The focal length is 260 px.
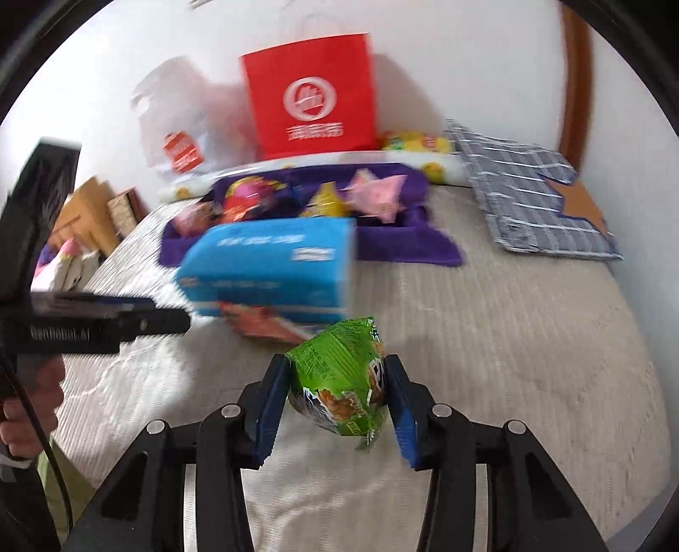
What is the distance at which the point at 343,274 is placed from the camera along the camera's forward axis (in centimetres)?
18.3

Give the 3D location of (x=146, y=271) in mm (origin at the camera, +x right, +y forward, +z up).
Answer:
(-284, 317, 36)

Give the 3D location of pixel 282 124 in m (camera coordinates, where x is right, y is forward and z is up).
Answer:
(-0.098, 0.403, 0.316)

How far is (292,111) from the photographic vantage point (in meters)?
0.380

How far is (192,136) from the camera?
388mm

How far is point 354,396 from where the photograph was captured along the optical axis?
0.094 meters

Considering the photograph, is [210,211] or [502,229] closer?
[502,229]

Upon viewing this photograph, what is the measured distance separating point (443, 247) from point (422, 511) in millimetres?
239

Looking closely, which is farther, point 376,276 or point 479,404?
point 376,276

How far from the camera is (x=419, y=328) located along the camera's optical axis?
0.211m

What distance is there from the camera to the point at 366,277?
25.9 centimetres

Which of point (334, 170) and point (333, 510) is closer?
point (333, 510)

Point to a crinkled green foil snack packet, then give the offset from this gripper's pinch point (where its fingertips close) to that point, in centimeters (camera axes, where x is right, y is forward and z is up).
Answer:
(340, 374), offset (0.1, -3.0, 0.6)

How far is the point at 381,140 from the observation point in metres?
0.425

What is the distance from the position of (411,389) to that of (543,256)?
303 millimetres

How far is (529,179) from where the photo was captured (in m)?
0.320

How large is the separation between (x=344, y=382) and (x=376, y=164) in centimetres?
38.6

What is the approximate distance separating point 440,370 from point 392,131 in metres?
0.492
